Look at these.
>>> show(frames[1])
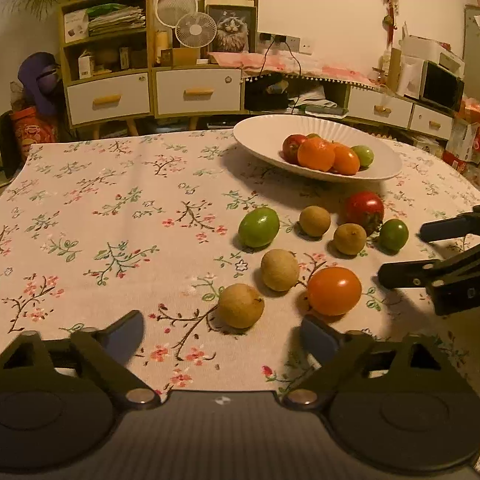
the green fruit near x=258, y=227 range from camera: 0.20 m
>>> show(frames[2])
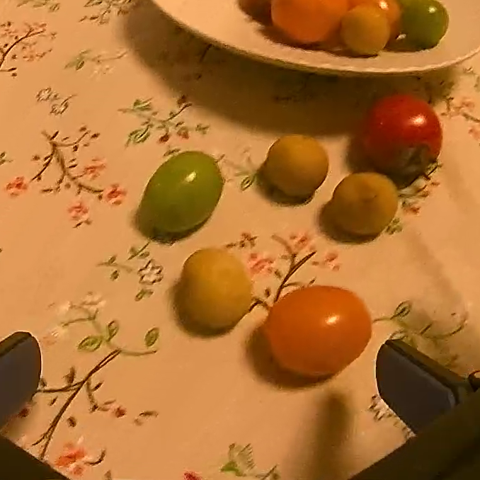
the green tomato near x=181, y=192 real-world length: 0.04 m
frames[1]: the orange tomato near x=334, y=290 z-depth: 0.15 m
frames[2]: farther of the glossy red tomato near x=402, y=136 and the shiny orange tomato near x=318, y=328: the glossy red tomato
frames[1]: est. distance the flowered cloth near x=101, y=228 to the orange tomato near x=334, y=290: 0.19 m
